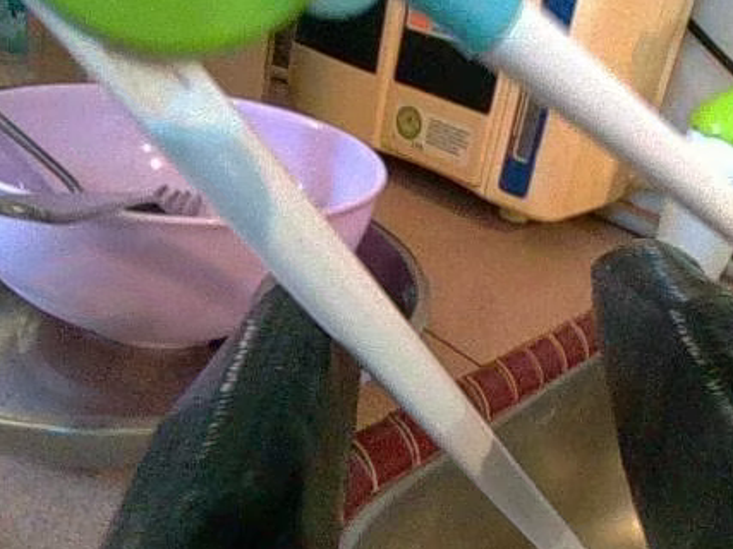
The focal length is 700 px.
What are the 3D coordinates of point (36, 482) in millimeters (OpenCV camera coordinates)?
(-83, 52, 185)

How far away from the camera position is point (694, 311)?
0.240 ft

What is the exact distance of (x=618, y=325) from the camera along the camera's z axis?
0.09 meters

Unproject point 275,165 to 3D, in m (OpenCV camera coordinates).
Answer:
(-0.008, -0.010, 0.065)

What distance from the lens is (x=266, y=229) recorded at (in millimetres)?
64

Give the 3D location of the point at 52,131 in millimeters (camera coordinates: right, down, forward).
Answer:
(-116, -54, 262)

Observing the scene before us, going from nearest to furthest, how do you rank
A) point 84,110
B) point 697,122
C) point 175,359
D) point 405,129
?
point 175,359 → point 84,110 → point 697,122 → point 405,129

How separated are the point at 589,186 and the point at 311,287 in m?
0.33

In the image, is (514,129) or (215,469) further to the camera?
(514,129)

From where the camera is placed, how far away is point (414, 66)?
0.39 meters

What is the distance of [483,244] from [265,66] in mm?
169

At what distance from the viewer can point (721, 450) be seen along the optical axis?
6.2cm

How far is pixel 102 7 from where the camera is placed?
53 mm

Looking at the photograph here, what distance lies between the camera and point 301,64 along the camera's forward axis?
453 millimetres

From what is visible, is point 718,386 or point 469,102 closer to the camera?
point 718,386

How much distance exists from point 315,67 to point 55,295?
0.922 feet

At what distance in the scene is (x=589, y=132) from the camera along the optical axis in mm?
69

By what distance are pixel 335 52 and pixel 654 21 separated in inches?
7.52

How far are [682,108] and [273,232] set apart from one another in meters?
0.44

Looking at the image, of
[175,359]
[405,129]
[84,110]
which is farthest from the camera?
[405,129]

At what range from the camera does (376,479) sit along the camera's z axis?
0.21 meters

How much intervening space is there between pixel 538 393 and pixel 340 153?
128 mm
